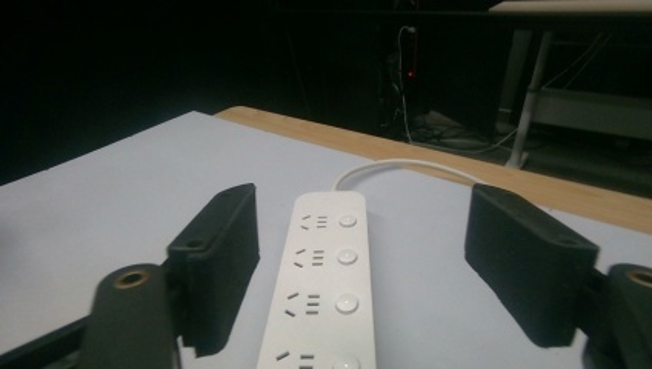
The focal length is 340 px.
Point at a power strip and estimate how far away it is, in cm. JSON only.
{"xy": [320, 320], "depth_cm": 21.0}
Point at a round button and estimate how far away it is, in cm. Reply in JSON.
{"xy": [346, 302], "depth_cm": 21.7}
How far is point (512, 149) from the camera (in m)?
1.554
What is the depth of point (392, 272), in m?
0.276
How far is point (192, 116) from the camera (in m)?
0.636
